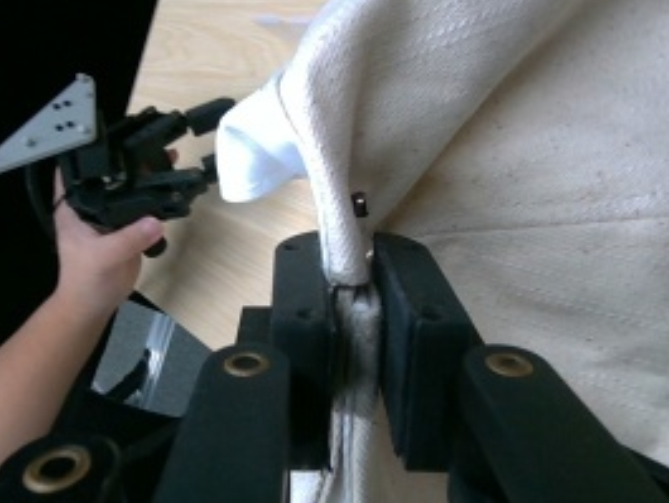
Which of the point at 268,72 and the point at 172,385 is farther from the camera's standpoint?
the point at 172,385

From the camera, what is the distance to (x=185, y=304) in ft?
1.61

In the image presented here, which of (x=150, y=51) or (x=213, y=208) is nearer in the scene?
(x=213, y=208)

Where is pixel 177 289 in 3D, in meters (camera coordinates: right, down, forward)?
(-0.145, 0.035, 0.501)

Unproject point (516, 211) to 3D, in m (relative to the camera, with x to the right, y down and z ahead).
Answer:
(0.047, -0.011, 0.147)

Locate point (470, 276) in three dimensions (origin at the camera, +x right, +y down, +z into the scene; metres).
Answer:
(0.038, 0.007, 0.156)

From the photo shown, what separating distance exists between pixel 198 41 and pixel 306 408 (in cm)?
51.4

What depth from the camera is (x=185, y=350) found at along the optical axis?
1.60 metres

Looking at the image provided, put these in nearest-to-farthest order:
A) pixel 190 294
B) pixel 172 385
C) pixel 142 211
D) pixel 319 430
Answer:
pixel 319 430 → pixel 142 211 → pixel 190 294 → pixel 172 385

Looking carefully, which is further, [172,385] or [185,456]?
[172,385]

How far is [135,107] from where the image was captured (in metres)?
0.59

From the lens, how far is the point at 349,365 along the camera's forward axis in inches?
3.62

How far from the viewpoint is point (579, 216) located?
0.469ft

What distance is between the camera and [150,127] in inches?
16.29

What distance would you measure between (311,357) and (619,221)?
0.10 m

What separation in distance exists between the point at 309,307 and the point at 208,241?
0.41m

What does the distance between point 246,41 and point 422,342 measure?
45.2 centimetres

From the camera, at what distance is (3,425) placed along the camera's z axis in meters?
0.43

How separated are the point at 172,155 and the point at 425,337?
41.1 cm

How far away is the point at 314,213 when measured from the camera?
40.0 cm

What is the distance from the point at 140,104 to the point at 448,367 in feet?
1.93

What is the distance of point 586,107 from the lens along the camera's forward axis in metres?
0.13

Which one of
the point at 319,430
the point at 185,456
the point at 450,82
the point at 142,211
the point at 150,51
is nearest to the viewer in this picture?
the point at 185,456
